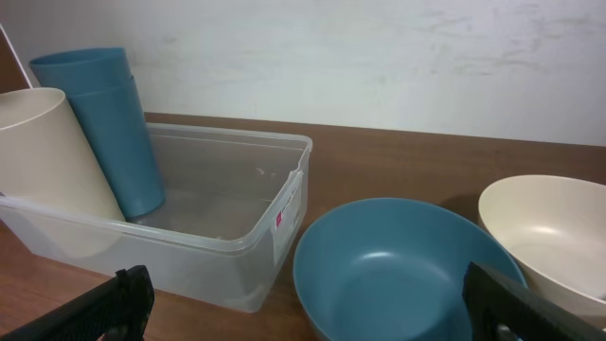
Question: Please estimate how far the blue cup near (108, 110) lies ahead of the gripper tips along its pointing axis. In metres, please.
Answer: 0.248 m

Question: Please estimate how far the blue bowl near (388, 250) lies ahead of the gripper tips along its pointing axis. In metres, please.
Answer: 0.179 m

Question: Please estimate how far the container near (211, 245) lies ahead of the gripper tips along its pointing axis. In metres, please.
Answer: 0.109 m

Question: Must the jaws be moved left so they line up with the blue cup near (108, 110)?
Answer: Yes

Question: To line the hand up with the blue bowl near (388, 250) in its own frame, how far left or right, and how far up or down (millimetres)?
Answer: 89 mm right / 134 mm down

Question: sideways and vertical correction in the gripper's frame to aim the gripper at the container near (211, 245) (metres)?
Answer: 0.065 m left / 0.073 m down

